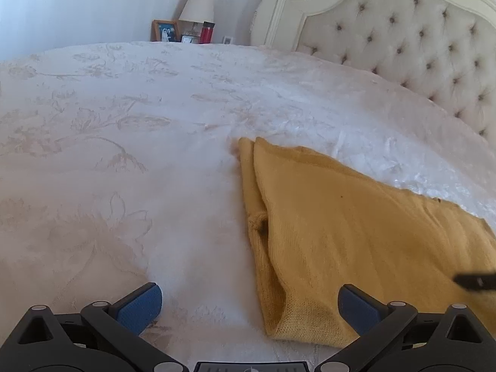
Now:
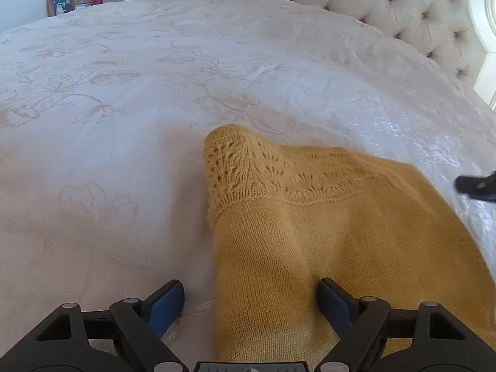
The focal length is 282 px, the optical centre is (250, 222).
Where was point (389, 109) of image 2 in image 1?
[460, 178]
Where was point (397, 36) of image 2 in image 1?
[457, 115]
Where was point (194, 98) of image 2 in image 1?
[373, 154]
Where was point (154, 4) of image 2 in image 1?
[270, 57]
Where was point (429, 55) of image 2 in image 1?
[480, 133]
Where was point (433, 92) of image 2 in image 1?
[484, 167]
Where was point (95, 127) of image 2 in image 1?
[339, 156]
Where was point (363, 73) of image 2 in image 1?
[438, 149]
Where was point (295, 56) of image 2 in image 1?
[396, 130]
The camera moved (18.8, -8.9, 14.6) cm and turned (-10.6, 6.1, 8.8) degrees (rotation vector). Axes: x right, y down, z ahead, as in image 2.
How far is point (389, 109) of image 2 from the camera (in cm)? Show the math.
Match in image 1: (460, 178)
Lens distortion: too large to triangulate
Depth ≈ 40.3 cm
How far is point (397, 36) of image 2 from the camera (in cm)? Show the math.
Match in image 1: (457, 115)
Lens distortion: too large to triangulate
Depth ≈ 80.8 cm
